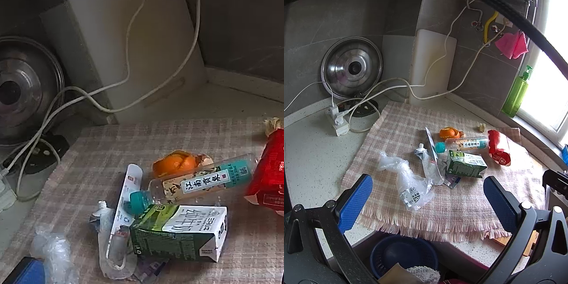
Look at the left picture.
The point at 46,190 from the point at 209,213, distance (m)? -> Approx. 0.351 m
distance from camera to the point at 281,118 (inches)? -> Approx. 20.2 in
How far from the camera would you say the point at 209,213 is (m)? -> Approx. 0.332 m
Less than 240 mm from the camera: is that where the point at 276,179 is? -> Nope
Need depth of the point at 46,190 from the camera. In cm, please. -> Approx. 55.2 cm
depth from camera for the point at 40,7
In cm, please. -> Approx. 67.8 cm
